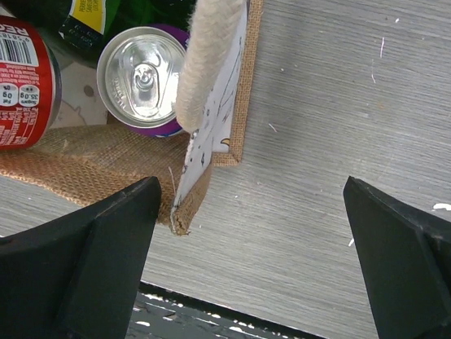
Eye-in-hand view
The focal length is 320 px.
Which is closer to your fingertips, the small can near x=29, y=69 or the bag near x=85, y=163? Reply in plain English.

Between the small can near x=29, y=69 and the bag, the end effector is closest to the bag.

